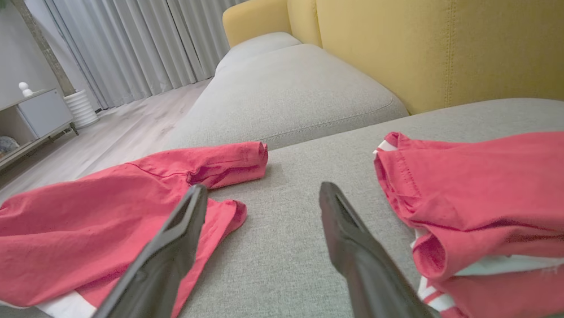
**camera to the spot at pixel (9,45) distance pls
[m] Use a full sentence.**
The range from the camera to the spot at pixel (9,45) is 2.41 m.

**Determine whether the spot at pixel (300,47) is positioned at a distance of less than 0.96 m from the camera. Answer yes or no.**
No.

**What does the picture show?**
A gripper's two dark fingers are over a grey and yellow sofa with red garments lying on it, in a room with grey curtains and a wooden floor.

**From the viewpoint of this shot, is the yellow backrest at (462,18) under 1 m away? Answer yes or no.**
Yes.

**Please report the distance between the lens and the garment at (66,227). [m] Use a full sentence.**
The garment at (66,227) is at a depth of 0.25 m.

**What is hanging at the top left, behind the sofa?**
Grey curtains

